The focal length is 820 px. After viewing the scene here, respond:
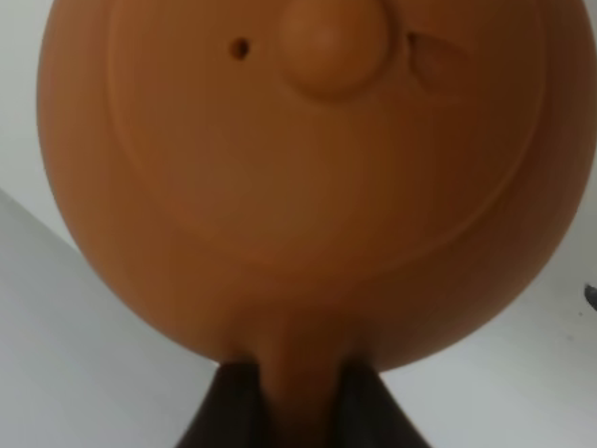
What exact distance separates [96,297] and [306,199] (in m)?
0.388

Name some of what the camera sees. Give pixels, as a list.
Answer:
- lid (335,34)

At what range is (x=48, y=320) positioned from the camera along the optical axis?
0.457m

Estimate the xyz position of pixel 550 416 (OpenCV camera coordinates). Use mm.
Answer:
(84, 64, 284)

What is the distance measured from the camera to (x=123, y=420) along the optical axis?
0.447 meters

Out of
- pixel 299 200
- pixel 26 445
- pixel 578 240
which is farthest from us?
pixel 26 445

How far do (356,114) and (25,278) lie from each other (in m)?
0.402

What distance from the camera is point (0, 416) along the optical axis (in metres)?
0.438

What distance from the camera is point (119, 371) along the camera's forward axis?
1.493 ft

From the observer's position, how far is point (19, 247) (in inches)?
18.49

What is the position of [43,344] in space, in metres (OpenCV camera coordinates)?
(-0.139, 0.066, 0.453)

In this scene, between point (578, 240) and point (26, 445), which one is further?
point (26, 445)

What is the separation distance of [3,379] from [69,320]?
4.5 centimetres

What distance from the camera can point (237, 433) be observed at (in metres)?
0.085

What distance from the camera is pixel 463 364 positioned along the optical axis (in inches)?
11.73

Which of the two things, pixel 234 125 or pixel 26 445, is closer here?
pixel 234 125

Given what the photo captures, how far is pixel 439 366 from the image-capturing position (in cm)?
30.8

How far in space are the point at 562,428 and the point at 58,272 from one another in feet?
0.961
